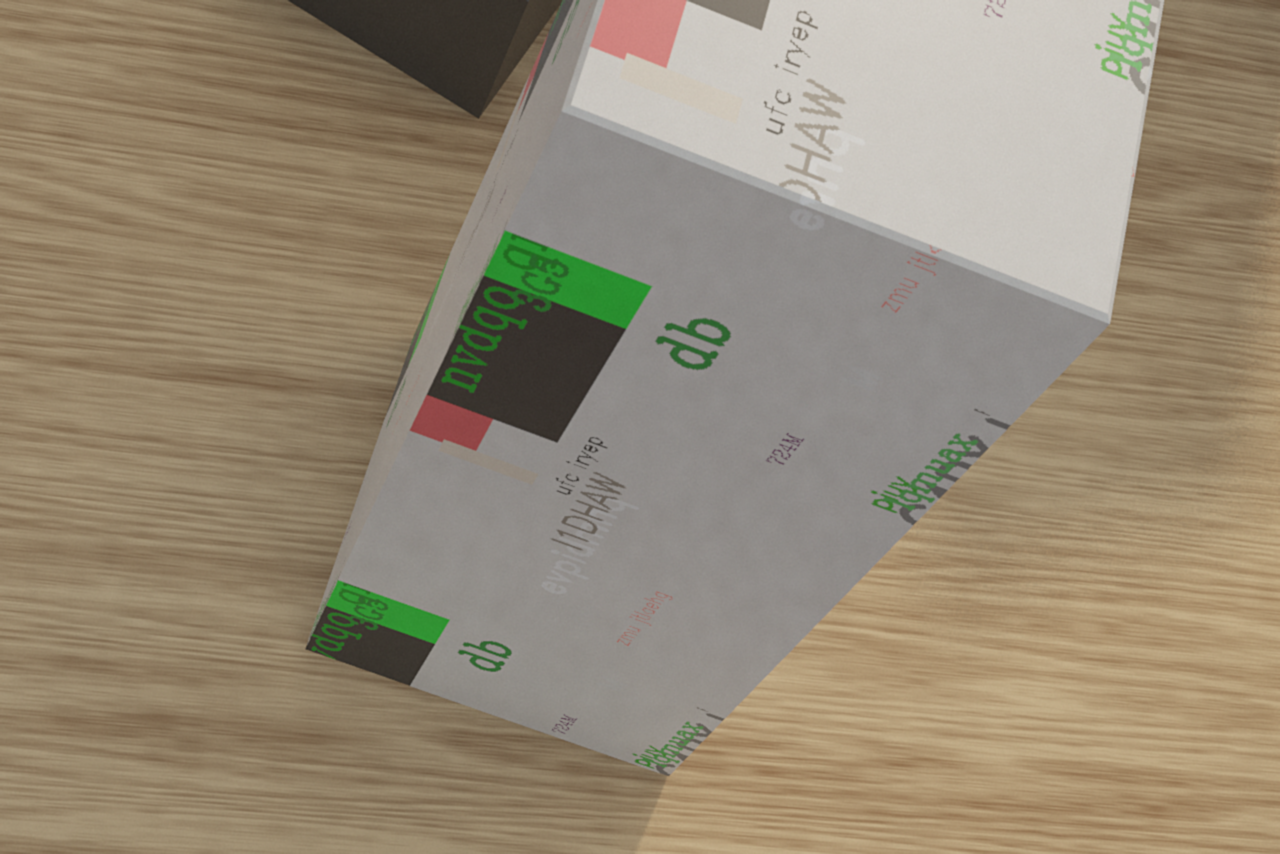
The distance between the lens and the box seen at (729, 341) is 32 cm.
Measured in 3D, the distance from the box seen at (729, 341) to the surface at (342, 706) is 15 cm.
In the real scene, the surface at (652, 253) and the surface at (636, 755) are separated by 17 cm, point to point.
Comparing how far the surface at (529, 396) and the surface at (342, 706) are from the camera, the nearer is the surface at (529, 396).
